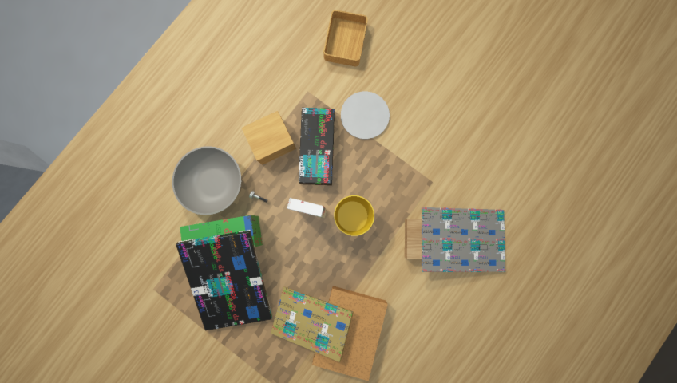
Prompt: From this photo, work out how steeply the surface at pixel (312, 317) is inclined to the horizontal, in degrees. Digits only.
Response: 18

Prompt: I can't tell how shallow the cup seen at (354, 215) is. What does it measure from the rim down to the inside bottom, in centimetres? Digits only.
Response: 6

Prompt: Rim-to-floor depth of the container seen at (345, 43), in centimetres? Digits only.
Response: 2

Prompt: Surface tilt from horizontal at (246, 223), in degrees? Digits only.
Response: 0

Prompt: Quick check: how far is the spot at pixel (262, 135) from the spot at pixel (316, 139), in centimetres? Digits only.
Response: 10

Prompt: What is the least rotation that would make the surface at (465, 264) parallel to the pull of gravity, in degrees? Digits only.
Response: 81

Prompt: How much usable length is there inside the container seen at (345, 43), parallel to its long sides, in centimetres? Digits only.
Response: 9

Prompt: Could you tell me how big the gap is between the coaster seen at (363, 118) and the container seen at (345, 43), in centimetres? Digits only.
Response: 5

